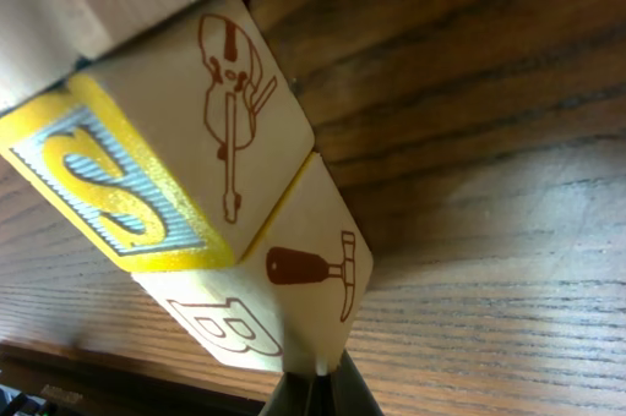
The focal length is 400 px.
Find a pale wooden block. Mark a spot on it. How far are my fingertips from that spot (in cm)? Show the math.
Where the fingertips would meet: at (319, 364), depth ≈ 9.5 cm
Pale wooden block: at (161, 147), depth ≈ 4.7 cm
Forward = object depth - fingertip depth = 4.7 - 9.5 = -4.8 cm
Right of the fingertips ≈ -1.9 cm
Down from the fingertips ≈ -4.3 cm
Total distance = sqrt(forward^2 + right^2 + down^2) = sqrt((-4.8)^2 + (-1.9)^2 + (-4.3)^2) = 6.7 cm
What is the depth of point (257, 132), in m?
0.061
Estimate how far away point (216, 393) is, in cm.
20.9
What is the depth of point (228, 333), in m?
0.073
